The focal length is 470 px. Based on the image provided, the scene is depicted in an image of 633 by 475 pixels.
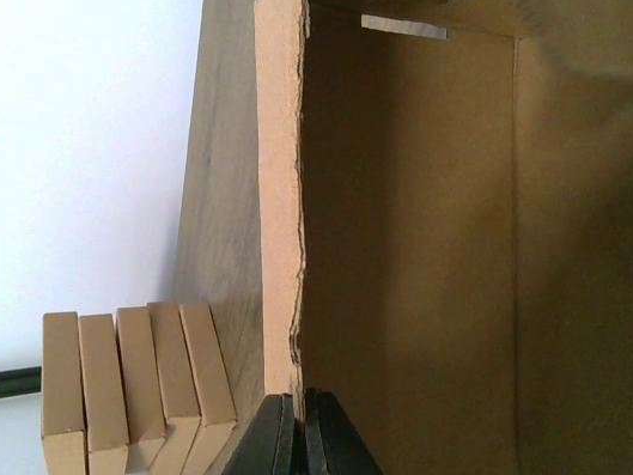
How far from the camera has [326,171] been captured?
13.5 cm

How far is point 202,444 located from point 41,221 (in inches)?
13.75

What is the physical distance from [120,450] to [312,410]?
1.260 ft

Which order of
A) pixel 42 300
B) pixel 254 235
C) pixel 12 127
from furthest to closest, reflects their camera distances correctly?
pixel 42 300, pixel 12 127, pixel 254 235

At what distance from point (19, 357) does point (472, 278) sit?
2.475 ft

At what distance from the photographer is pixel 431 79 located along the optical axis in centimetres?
14.3

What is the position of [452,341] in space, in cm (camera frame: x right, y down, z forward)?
(4.3, 3.3, 14.9)

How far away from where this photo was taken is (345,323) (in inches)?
5.38

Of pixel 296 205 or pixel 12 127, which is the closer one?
pixel 296 205

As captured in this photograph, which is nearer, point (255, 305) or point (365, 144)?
point (365, 144)

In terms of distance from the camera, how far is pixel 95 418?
0.39 m

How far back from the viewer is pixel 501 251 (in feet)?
0.51

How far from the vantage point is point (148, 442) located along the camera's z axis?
1.349 ft

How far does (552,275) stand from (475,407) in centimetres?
4.9

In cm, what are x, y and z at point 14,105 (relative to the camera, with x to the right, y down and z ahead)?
(-32.8, -14.3, 49.5)

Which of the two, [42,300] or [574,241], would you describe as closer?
[574,241]

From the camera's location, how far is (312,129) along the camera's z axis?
133mm

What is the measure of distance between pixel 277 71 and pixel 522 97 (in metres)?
0.09

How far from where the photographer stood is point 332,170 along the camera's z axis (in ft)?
0.45

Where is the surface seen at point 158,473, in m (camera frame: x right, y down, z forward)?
(-0.173, 0.259, 0.499)

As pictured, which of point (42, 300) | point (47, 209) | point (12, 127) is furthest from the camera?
point (42, 300)

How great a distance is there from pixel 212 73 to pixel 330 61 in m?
0.37

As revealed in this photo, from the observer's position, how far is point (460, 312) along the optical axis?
0.15 metres
